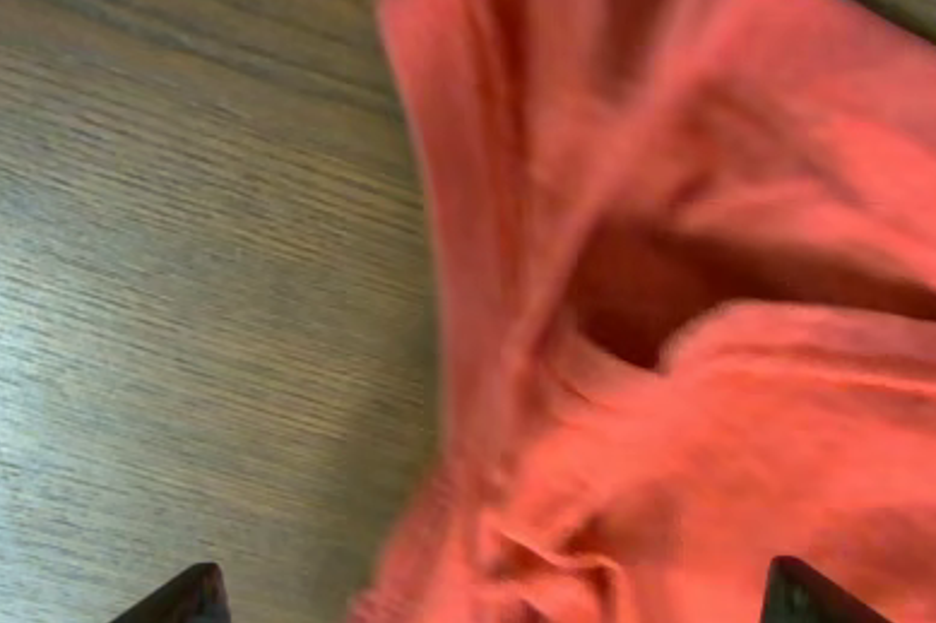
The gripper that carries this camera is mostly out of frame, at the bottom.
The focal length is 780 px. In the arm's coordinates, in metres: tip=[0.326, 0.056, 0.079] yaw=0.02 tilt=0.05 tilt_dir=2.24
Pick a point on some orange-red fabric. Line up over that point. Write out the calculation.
Orange-red fabric: pixel (840, 309)
Going straight down, the gripper lands at: (512, 334)
Error right in the picture ≈ 0.071 m
Error up in the picture ≈ 0.007 m
Picture right, in the arm's axes = (cos(yaw), sin(yaw)) = (cos(0.02), sin(0.02)) = (1.000, 0.020)
Picture up, in the arm's axes = (-sin(yaw), cos(yaw)) = (-0.020, 1.000)
Move = error right * picture right + error up * picture up = 0.071 * (1.000, 0.020) + 0.007 * (-0.020, 1.000) = (0.071, 0.008) m
New position = tip + move = (0.326, 0.056) + (0.071, 0.008) = (0.397, 0.064) m
Length of the move = sqrt(0.071^2 + 0.008^2) = 0.071 m
Lined up before the move (within 0.02 m)? 0.071 >= 0.02, so no
